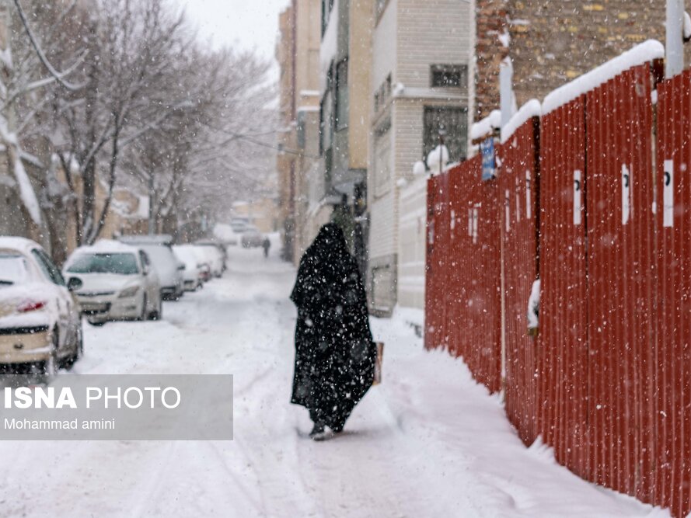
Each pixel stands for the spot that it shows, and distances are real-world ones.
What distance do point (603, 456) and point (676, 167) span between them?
196 cm

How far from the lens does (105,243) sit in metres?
23.1

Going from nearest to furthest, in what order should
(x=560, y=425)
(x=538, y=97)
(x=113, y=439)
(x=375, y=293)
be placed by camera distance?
(x=560, y=425) < (x=113, y=439) < (x=538, y=97) < (x=375, y=293)

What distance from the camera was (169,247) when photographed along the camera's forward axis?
31277 millimetres

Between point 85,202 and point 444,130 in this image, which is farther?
point 85,202

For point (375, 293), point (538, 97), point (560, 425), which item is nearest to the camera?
point (560, 425)

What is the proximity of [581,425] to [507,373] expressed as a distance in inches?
104

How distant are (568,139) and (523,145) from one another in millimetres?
1444

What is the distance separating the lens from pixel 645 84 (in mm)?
5679

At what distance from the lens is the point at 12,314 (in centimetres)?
1116

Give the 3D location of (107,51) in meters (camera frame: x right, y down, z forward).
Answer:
(-6.68, -5.83, 28.91)

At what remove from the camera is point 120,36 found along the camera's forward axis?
2936 centimetres

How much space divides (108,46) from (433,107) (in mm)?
11032

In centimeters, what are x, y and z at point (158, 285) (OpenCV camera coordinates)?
(-424, 60, 2330)

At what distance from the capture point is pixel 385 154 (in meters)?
25.2

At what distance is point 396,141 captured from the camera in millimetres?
22792

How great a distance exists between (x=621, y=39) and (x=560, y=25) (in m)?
1.00

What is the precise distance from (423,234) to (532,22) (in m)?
4.39

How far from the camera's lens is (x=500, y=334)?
389 inches

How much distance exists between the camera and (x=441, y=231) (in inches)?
555

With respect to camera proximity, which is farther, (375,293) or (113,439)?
(375,293)

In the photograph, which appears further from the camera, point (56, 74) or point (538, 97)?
point (56, 74)

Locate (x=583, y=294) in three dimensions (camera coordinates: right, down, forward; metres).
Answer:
(1.54, 0.23, 6.65)
